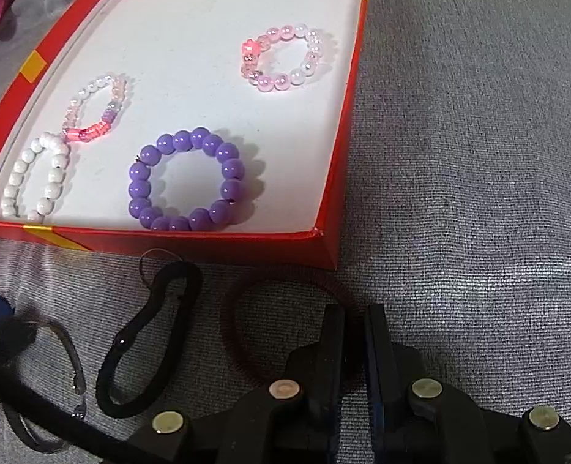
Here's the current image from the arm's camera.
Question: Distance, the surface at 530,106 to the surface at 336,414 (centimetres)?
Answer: The distance is about 16.2 cm.

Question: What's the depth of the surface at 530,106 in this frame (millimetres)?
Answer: Roughly 146 mm from the viewpoint.

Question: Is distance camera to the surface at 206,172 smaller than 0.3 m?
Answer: yes

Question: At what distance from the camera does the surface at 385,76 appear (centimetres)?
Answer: Somewhere near 16.9 cm.

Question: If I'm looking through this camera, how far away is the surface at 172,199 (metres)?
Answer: I'd say 0.160 m.

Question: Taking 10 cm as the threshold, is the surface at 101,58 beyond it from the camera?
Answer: yes

